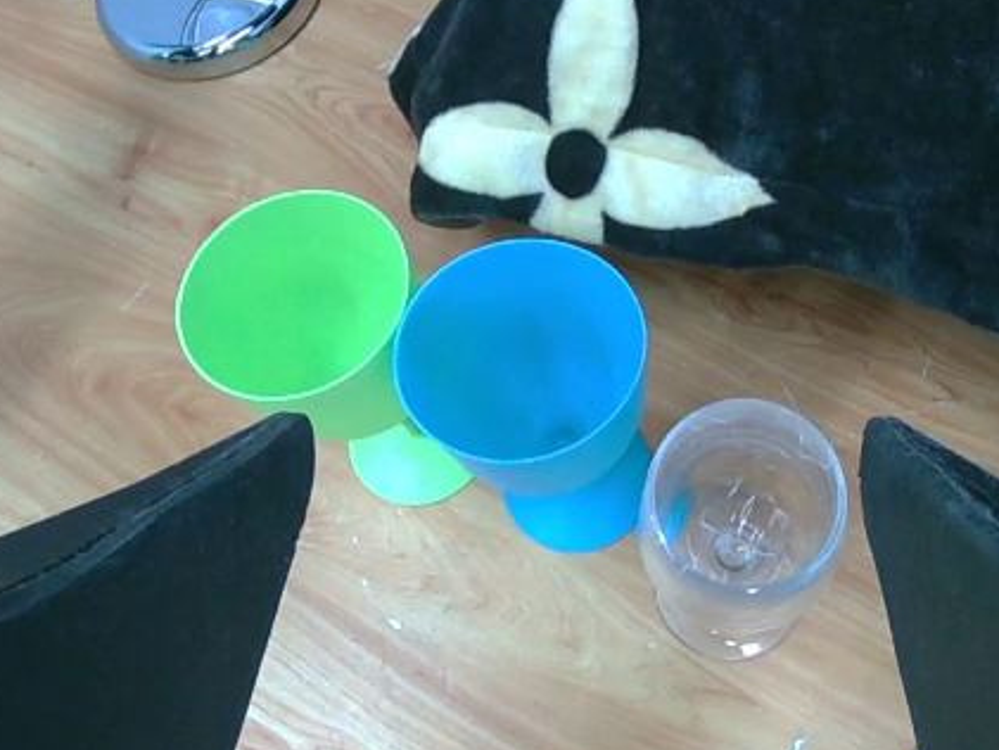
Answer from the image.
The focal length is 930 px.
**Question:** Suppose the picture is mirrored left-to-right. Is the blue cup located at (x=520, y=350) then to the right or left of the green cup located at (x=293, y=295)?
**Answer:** Left

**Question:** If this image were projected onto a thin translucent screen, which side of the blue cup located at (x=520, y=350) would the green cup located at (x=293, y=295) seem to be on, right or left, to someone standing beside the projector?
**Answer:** Left

